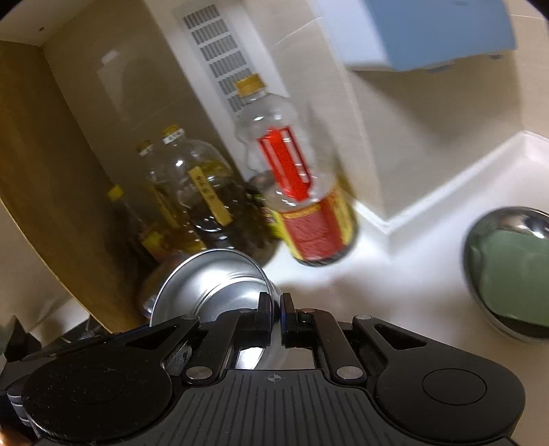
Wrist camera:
Checking: how far is point (130, 352) from my camera right now?
=> Somewhere near 62 mm.
checking depth order, point (58, 312) or point (283, 208) nearer the camera?
=> Point (283, 208) is nearer.
Could you estimate how far point (93, 97) is from the camera?
=> It's 444 mm away.
How much greater is the camera distance to point (83, 207) than to point (423, 93)?
=> Around 160 mm deeper.
depth of point (266, 73)
=> Estimated at 407 mm.
What's the length of the vector from point (283, 208) to point (266, 73)?
=> Somewhere around 267 mm.
